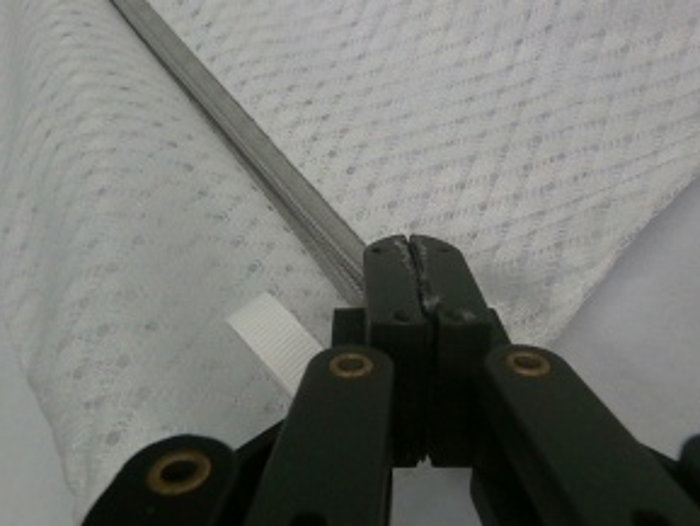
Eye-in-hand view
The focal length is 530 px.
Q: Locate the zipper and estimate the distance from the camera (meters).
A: x=228, y=115, 0.143 meters
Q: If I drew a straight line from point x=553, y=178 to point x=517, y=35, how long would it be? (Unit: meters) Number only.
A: 0.043
